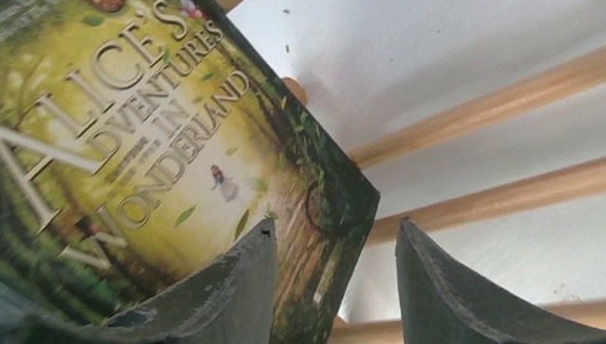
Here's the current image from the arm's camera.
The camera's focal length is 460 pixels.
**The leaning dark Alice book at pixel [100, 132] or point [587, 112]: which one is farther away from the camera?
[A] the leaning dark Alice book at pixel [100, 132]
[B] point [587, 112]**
B

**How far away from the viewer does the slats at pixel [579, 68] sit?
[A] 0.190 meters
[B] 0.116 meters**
A

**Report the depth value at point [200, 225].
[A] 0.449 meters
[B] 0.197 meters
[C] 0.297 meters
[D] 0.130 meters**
B

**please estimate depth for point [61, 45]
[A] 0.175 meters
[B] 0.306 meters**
A

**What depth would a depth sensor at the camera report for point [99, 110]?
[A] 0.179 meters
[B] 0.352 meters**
A

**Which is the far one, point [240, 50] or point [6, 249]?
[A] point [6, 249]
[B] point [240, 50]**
B

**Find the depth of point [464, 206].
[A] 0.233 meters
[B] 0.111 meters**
A

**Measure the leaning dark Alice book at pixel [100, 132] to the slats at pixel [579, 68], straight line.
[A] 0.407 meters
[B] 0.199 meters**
B

